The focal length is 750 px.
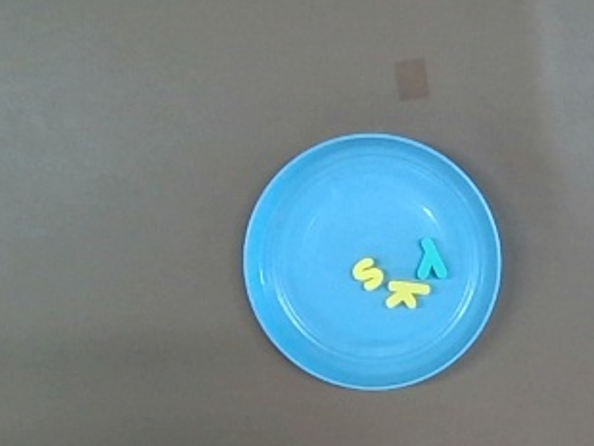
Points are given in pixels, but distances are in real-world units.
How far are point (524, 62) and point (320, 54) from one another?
0.157m

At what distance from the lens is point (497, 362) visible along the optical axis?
1.895ft

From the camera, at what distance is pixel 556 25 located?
0.561 meters

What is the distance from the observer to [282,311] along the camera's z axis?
23.36 inches

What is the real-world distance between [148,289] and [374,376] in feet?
0.645

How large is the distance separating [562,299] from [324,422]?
0.218 meters

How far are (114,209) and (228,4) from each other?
7.27 inches

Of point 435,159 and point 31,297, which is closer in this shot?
point 435,159

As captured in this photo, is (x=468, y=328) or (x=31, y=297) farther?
(x=31, y=297)

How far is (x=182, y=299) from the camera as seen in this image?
2.040ft

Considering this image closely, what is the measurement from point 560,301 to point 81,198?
15.44 inches

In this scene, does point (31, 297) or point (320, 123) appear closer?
point (320, 123)

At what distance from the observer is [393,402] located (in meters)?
0.594

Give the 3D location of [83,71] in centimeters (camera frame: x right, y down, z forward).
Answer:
(-16.3, -11.6, 62.9)

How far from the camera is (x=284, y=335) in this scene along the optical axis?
0.589 m

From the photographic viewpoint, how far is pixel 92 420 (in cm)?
63.9

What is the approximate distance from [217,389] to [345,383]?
0.367ft

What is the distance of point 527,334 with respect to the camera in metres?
0.573

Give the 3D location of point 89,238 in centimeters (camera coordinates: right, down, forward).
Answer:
(-16.4, 1.4, 63.3)

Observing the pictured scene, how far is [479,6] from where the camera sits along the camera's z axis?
57.1 centimetres

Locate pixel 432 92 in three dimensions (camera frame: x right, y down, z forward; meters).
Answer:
(0.105, -0.101, 0.580)
